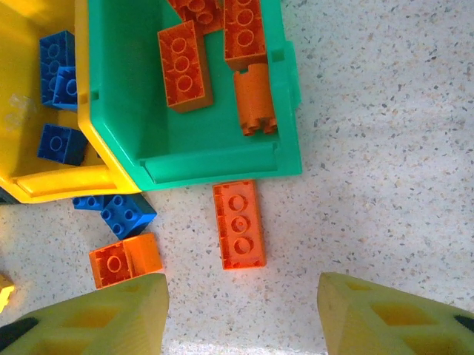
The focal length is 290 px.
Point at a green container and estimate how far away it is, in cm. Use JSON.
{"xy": [214, 159], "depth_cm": 19.0}
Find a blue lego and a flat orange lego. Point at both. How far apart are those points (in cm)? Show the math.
Blue lego: pixel (126, 213), depth ≈ 23.1 cm
Flat orange lego: pixel (239, 224), depth ≈ 21.8 cm
Gap across the image ≈ 9.1 cm
Depth gap = 23.1 − 21.8 = 1.3 cm
Distance = √(gap across the image² + depth gap²) = √(9.1² + 1.3²) = 9.2 cm
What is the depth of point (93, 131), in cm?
17.9
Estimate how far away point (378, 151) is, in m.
0.200
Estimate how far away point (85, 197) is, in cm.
24.8
